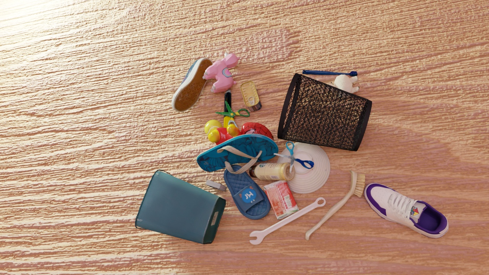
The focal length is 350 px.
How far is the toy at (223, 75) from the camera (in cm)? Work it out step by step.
Edge pixels: (203, 79), (237, 56)
True size parallel to the image plane ≈ 15.1 cm
Size in the image = √((237 - 203)² + (79 - 56)²) = 41 px
Depth = focal length · true size / size in the image = 350 · 15.1 / 41 = 128.9 cm
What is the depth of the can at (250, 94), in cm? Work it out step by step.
Edge pixels: (245, 82), (255, 111)
True size parallel to the image plane ≈ 11.0 cm
Size in the image = √((255 - 245)² + (111 - 82)²) = 31 px
Depth = focal length · true size / size in the image = 350 · 11.0 / 31 = 124.2 cm
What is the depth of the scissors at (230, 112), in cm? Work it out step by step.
Edge pixels: (223, 125), (249, 112)
True size parallel to the image plane ≈ 10.4 cm
Size in the image = √((249 - 223)² + (125 - 112)²) = 29 px
Depth = focal length · true size / size in the image = 350 · 10.4 / 29 = 125.5 cm
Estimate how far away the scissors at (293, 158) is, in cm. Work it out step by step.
Edge pixels: (286, 142), (312, 167)
True size parallel to the image plane ≈ 11.4 cm
Size in the image = √((312 - 286)² + (167 - 142)²) = 36 px
Depth = focal length · true size / size in the image = 350 · 11.4 / 36 = 110.8 cm
